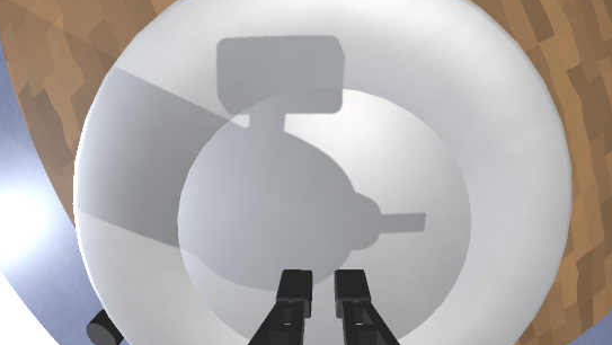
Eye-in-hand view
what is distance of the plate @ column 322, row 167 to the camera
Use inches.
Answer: Roughly 5.8 inches.
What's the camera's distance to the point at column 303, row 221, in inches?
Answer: It's 6.0 inches away.
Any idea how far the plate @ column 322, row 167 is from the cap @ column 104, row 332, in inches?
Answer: approx 6.4 inches
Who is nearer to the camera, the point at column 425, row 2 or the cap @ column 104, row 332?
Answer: The point at column 425, row 2 is closer to the camera.
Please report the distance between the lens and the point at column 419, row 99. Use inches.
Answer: The camera is 5.4 inches from the point at column 419, row 99.
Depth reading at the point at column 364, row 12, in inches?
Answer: Depth: 4.8 inches.
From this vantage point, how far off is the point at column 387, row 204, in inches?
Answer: 5.9 inches.
